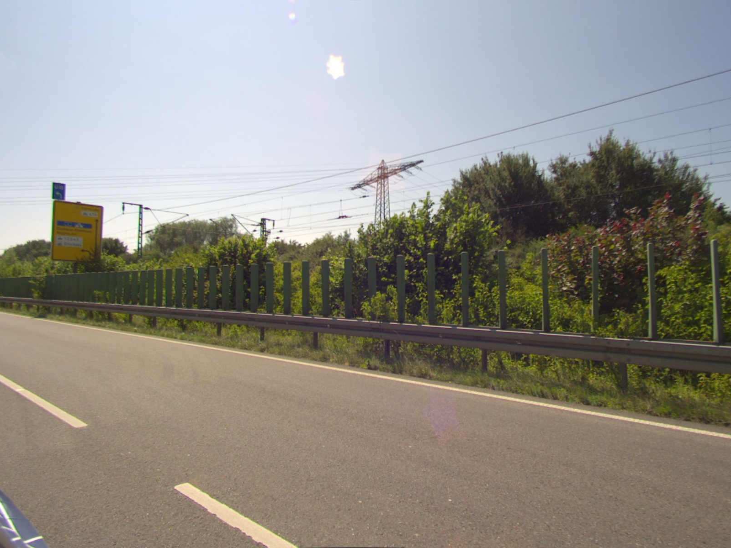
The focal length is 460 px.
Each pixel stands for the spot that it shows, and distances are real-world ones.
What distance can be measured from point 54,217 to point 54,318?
23.1 feet

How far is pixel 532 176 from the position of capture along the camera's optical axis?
136ft

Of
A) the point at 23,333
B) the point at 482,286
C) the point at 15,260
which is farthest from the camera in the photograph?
the point at 15,260

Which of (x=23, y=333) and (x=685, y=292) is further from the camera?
(x=23, y=333)

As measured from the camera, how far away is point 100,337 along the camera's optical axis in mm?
12870

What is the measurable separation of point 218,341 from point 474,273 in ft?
21.4

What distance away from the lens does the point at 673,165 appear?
1389 inches

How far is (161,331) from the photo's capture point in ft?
43.3

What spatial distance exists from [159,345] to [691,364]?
34.0 ft

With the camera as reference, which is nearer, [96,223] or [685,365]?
[685,365]

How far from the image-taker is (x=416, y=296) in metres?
11.7

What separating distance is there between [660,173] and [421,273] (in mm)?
32101

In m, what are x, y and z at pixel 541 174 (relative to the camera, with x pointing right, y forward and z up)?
(15.47, 40.19, 8.52)

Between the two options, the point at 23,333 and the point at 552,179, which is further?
the point at 552,179

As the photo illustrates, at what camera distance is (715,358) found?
519cm

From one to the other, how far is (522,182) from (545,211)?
311 cm

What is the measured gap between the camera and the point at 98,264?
83.5 feet

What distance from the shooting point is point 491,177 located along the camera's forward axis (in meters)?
40.6

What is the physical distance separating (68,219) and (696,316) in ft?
91.4

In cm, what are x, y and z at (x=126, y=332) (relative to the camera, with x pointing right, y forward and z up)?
(-764, 1447, -182)

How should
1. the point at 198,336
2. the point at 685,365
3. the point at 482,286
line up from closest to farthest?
the point at 685,365 → the point at 482,286 → the point at 198,336

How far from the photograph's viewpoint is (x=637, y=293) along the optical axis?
28.6 feet

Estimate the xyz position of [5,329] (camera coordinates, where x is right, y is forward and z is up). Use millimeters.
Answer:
(-12576, 15751, -1873)
